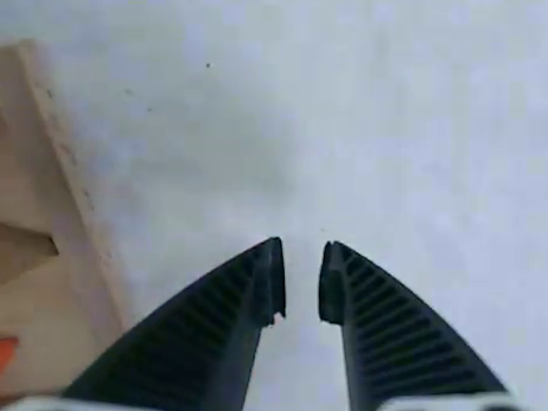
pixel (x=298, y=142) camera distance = 0.134 meters
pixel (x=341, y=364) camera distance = 0.169 meters
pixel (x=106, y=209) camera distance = 0.149 meters
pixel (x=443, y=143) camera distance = 0.130 meters
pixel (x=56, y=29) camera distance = 0.126 meters
